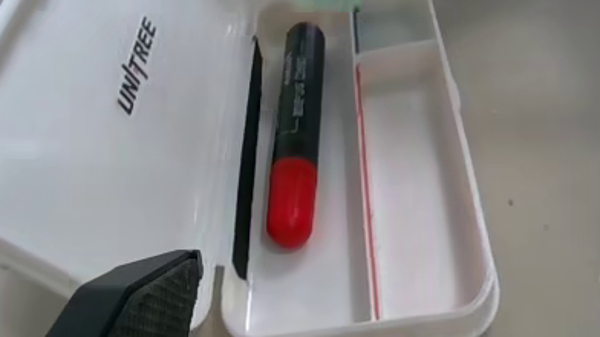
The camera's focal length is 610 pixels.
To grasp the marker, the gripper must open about 1.6 cm.
